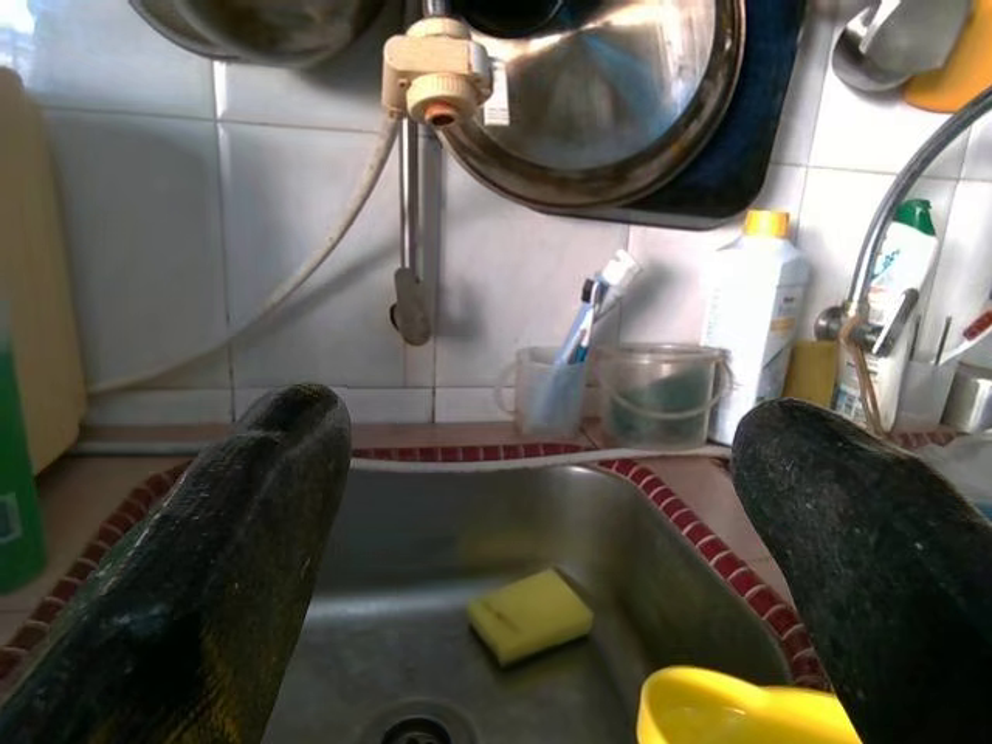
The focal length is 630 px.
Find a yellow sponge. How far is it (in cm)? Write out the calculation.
Position in the image: (532, 616)
Endpoints: (481, 636), (579, 597)
Size in pixels = sqrt((579 - 481)^2 + (636 - 597)^2) = 105 px
Physical size ≈ 9.7 cm
Distance = focal length * physical size / size in pixels = 630 * 9.7 / 105 = 58.2 cm
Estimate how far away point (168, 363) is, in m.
0.560
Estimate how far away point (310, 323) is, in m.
0.584
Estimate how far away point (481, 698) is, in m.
0.499
